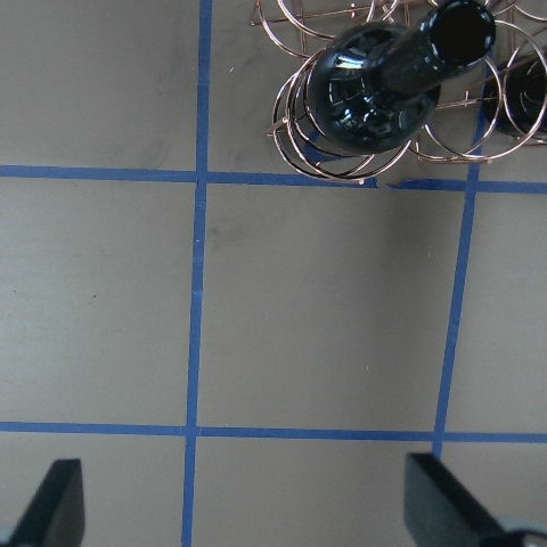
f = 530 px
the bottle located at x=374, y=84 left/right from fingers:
right: 7.5 cm
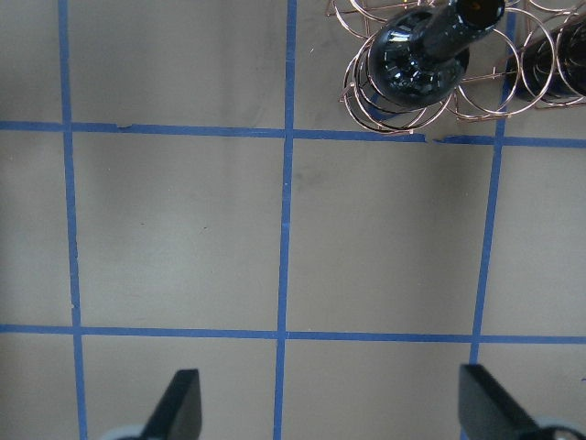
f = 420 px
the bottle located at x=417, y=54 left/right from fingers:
right: 7.0 cm
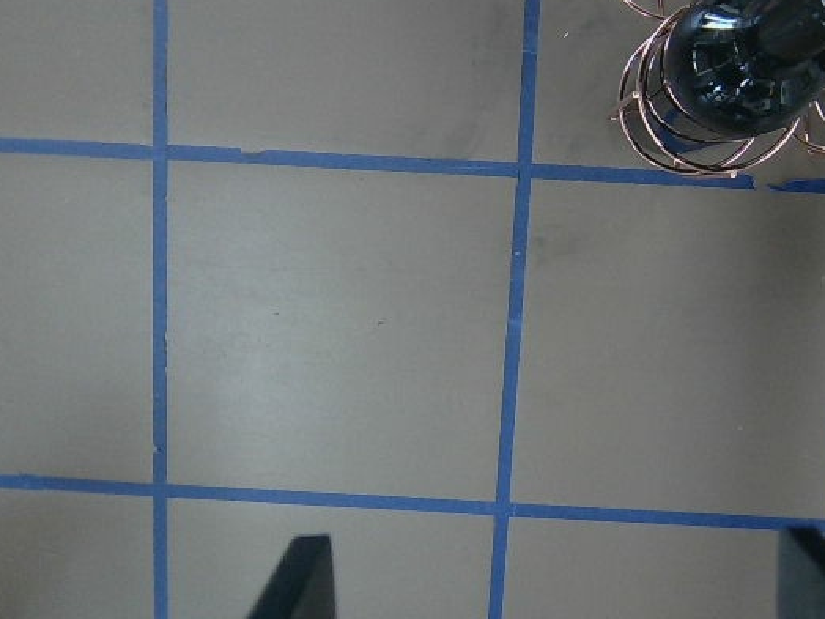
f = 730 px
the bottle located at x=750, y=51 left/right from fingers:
right: 9.1 cm
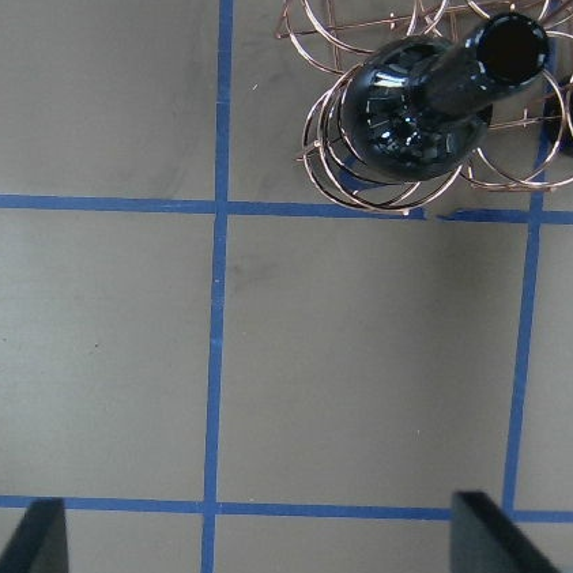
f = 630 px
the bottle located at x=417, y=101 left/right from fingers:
right: 8.2 cm
